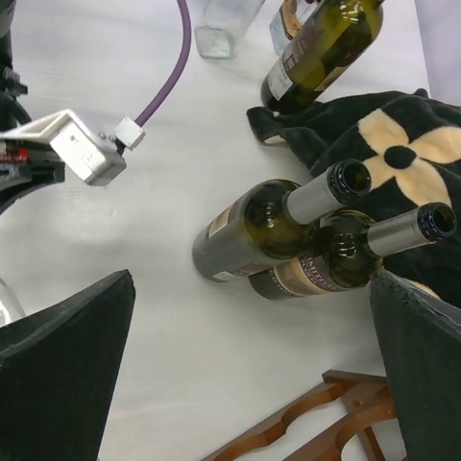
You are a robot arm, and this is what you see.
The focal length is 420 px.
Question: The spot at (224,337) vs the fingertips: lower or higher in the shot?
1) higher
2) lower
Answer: 2

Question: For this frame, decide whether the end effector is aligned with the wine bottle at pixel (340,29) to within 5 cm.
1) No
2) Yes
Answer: 1

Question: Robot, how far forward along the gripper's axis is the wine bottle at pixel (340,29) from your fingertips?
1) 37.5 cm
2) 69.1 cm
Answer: 1

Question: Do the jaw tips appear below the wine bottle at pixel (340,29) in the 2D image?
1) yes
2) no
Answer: 1

